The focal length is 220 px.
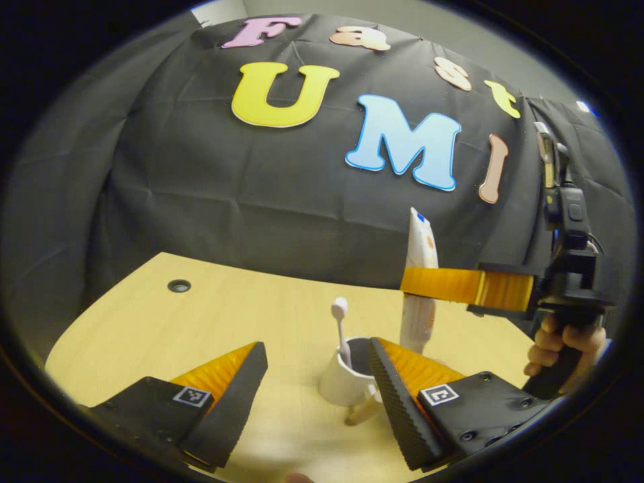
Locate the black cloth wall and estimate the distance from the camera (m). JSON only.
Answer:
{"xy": [259, 200], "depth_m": 0.616}

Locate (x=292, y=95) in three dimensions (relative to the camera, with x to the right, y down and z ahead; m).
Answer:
(-0.088, -0.528, 0.529)

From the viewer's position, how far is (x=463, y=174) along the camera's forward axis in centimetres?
61.1

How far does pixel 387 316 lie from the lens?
0.507 metres

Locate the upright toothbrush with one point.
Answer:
(340, 328)

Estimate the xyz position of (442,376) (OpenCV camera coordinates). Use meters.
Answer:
(0.064, 0.078, 0.077)

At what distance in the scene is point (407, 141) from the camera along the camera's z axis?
59.0 centimetres

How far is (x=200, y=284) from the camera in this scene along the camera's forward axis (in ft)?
1.533

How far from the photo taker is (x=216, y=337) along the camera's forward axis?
1.051 ft

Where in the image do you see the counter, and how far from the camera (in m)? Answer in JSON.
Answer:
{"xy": [164, 328], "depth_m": 0.289}

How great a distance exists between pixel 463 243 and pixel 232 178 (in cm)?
82.7

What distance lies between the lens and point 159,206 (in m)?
0.578

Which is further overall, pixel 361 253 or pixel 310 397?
pixel 361 253

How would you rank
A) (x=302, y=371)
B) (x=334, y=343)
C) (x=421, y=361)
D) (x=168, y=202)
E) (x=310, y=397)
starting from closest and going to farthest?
(x=421, y=361), (x=310, y=397), (x=302, y=371), (x=334, y=343), (x=168, y=202)

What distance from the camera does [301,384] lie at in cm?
26.6

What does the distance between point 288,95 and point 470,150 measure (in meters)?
0.667

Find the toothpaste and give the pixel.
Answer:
[421,249]

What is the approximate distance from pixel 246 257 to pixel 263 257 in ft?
0.191

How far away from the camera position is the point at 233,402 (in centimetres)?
6.5

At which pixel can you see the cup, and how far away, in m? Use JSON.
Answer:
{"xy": [346, 382], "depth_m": 0.205}

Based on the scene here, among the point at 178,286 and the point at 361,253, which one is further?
the point at 361,253

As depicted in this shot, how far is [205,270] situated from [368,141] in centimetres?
65.2
